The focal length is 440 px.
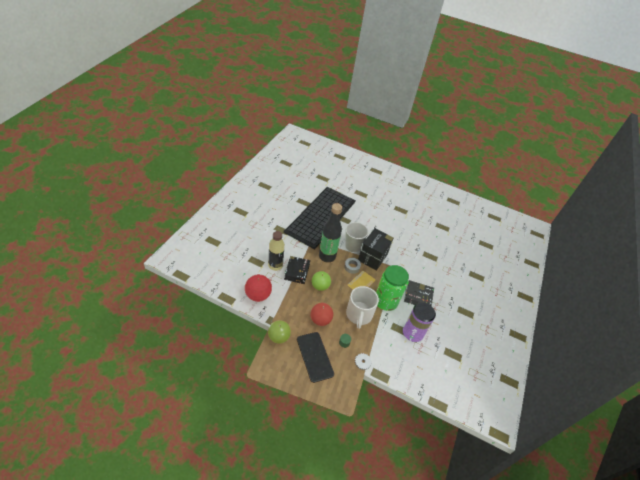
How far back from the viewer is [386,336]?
4.287 ft

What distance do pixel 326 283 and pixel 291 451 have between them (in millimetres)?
727

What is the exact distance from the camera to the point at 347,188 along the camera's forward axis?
5.700 feet

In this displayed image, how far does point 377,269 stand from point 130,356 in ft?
3.621

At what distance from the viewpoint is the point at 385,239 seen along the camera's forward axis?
1.445 meters

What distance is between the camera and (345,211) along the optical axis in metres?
1.626

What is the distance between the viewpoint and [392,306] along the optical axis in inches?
52.87

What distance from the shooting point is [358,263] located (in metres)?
1.458

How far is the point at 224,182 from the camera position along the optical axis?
8.497 ft

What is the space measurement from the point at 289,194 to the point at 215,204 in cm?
28.0

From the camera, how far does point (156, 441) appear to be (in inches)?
63.31

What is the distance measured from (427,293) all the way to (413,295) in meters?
0.049

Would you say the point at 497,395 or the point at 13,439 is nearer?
the point at 497,395

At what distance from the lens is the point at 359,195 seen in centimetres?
171.8

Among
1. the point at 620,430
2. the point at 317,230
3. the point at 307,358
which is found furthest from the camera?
the point at 620,430

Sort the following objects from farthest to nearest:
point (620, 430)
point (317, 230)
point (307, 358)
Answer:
1. point (620, 430)
2. point (317, 230)
3. point (307, 358)

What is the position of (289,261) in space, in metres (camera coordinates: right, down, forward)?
(-0.099, 0.070, 1.419)

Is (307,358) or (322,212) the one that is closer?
(307,358)

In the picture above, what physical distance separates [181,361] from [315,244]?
813mm

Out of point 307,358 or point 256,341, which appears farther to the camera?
point 256,341

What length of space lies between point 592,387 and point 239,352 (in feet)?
4.439

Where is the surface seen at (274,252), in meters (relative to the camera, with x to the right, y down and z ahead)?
(-0.141, 0.039, 1.355)

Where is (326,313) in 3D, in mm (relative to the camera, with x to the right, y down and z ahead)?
(19, 212, 1265)
